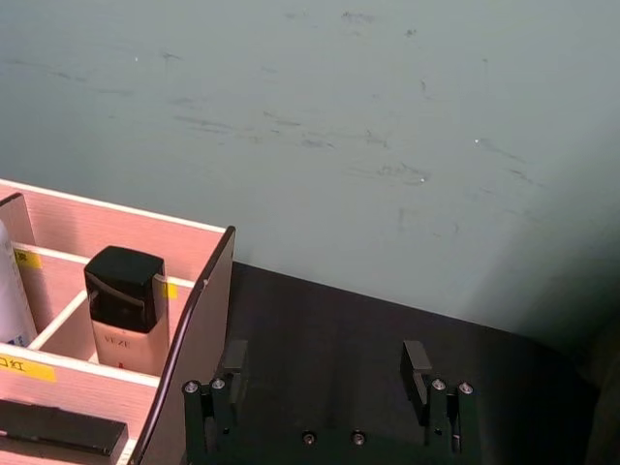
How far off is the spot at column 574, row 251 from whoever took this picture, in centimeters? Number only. 41.0
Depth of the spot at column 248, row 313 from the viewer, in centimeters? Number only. 40.4
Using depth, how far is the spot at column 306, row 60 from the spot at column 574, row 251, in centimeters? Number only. 34.7
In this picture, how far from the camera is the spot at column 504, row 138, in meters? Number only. 0.363
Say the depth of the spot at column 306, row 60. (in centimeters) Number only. 35.8
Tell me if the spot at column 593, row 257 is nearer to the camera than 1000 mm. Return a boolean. True
